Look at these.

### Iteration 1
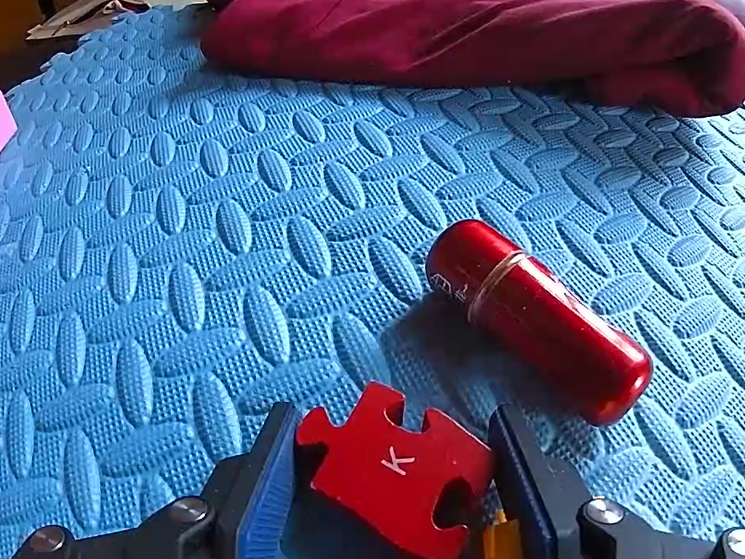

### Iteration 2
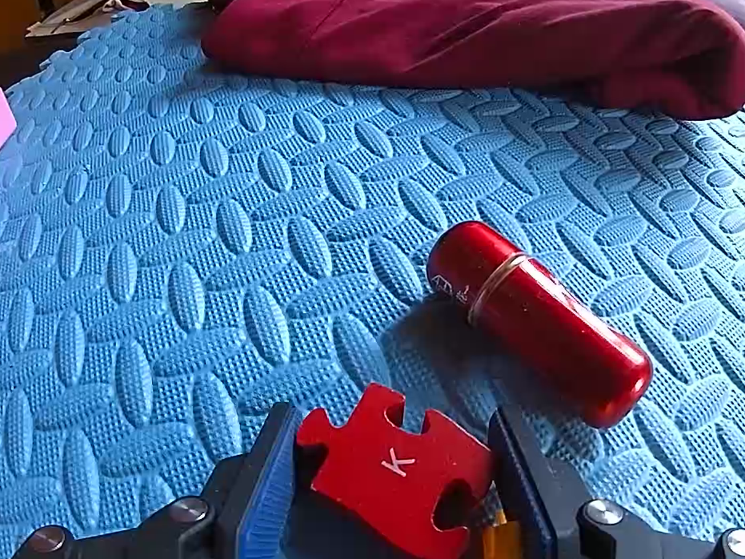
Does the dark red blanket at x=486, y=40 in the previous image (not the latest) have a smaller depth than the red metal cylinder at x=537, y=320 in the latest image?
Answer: nope
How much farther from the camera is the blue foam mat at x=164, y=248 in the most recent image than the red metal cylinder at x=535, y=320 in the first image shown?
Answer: 4.3 centimetres
